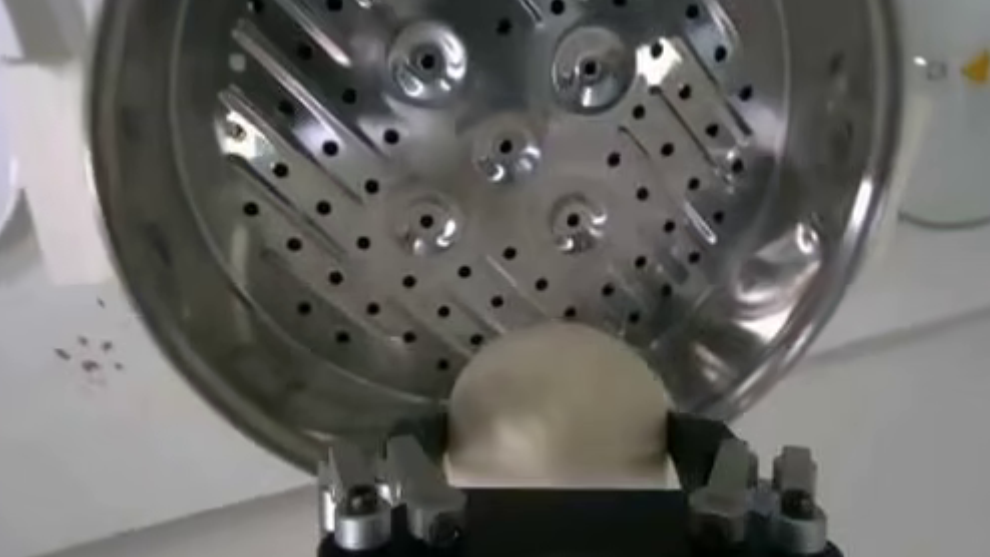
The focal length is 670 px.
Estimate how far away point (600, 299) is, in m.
0.35
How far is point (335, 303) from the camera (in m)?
0.33
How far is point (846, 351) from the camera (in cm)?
61.3
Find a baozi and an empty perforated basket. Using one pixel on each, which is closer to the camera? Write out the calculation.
Baozi: at (554, 405), depth ≈ 23.0 cm
Empty perforated basket: at (682, 141), depth ≈ 31.9 cm
Comparison: 23.0 < 31.9
Closer to the camera: baozi
